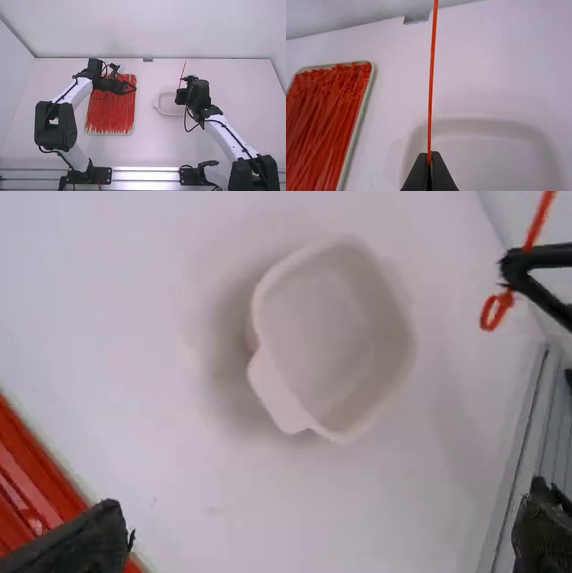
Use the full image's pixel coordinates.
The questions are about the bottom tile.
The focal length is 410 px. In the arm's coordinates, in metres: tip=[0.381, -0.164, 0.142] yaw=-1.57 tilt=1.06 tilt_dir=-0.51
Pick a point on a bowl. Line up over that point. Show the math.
Bowl: pixel (331, 340)
Spot straight below the gripper: (105, 534)
Gap right in the image ≈ 0.165 m
Gap up in the image ≈ 0.171 m
Image right, in the arm's axes = (cos(yaw), sin(yaw)) = (cos(-1.57), sin(-1.57)) = (0.001, -1.000)
Image up, in the arm's axes = (-sin(yaw), cos(yaw)) = (1.000, 0.001)
Move = gap right × image right + gap up × image up = 0.165 × (0.001, -1.000) + 0.171 × (1.000, 0.001) = (0.171, -0.165) m
New position = tip + move = (0.381, -0.164) + (0.171, -0.165) = (0.552, -0.329) m
Length of the move = √(0.171² + (-0.165)²) = 0.238 m
Already lined up (within 0.02 m)? 0.238 ≥ 0.02, so no
